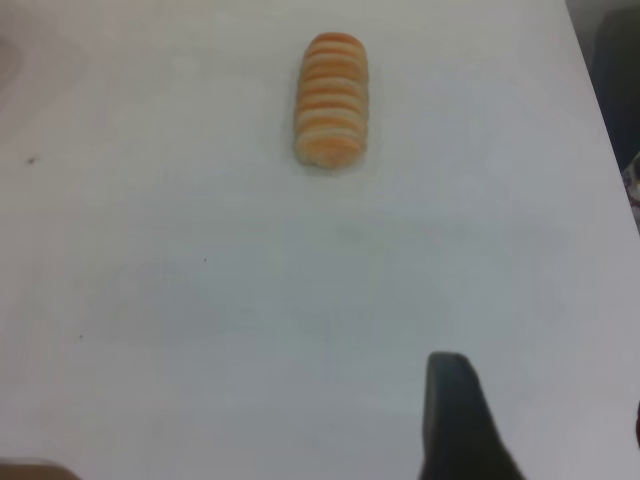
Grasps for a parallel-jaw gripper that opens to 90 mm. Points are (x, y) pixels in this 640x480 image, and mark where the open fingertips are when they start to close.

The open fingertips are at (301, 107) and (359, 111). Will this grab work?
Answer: No

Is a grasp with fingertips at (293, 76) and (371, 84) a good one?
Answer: Yes

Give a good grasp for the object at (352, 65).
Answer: [[284, 102], [377, 110]]

